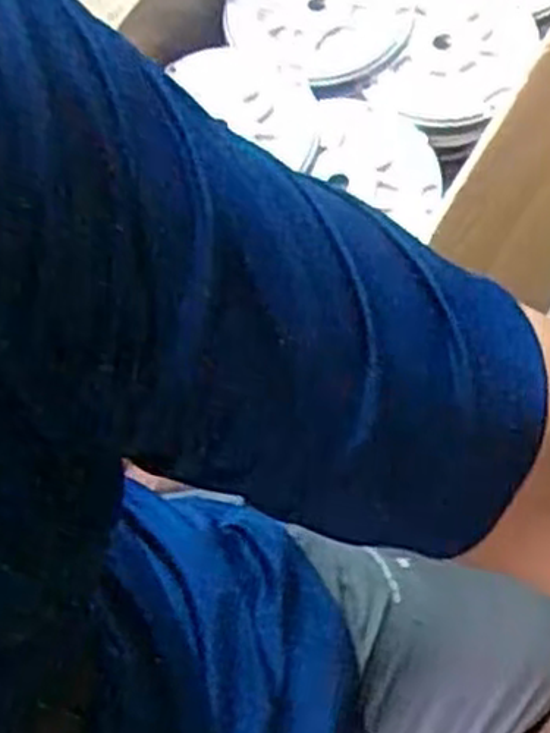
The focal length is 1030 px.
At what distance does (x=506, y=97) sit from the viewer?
2.460 ft

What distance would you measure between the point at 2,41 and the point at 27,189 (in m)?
0.031

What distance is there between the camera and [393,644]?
2.085 feet

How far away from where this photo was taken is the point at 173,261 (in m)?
0.256

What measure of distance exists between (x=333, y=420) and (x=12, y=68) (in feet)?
0.384

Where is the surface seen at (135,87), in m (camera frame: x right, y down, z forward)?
(-0.033, -0.066, 0.260)

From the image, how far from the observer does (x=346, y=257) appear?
0.933 feet

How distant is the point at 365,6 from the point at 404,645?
1.538 ft

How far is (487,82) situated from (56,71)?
573 mm

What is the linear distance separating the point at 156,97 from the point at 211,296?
0.051 m

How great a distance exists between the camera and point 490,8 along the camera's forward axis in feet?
2.609

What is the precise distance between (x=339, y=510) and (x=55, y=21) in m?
0.154

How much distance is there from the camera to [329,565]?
61.7 centimetres

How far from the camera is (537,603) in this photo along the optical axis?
698 millimetres

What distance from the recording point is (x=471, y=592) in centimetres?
66.8

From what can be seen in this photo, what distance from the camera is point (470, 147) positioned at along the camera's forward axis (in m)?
0.762

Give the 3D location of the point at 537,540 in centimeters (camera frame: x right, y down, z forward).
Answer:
(8.4, 5.5, 31.7)

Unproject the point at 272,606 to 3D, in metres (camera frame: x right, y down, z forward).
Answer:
(-0.001, 0.139, 0.579)
